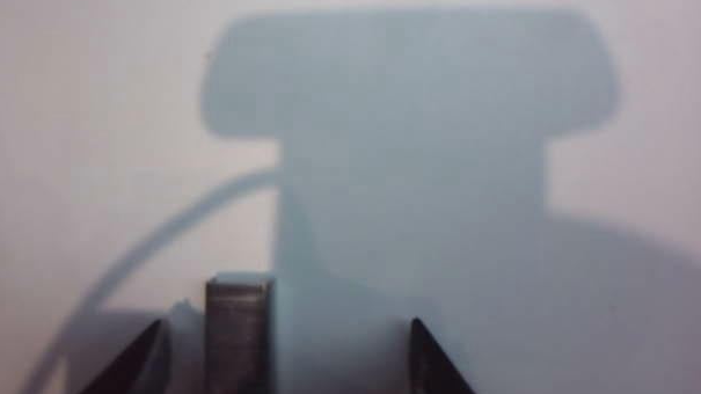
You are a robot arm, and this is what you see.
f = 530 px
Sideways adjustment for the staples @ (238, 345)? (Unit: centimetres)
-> left 0.9 cm
